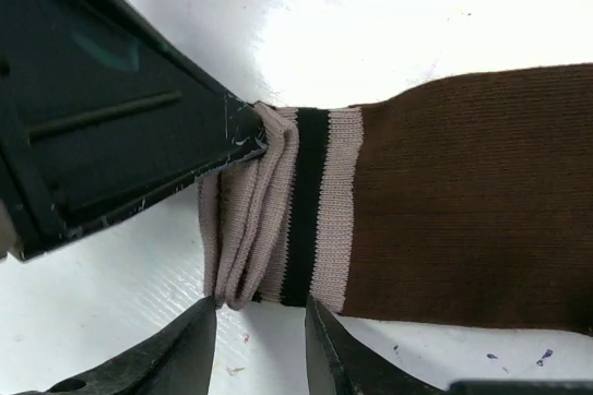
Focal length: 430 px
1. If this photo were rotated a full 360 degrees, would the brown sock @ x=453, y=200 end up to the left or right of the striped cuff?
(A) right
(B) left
A
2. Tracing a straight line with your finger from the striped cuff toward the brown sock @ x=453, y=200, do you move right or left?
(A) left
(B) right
B
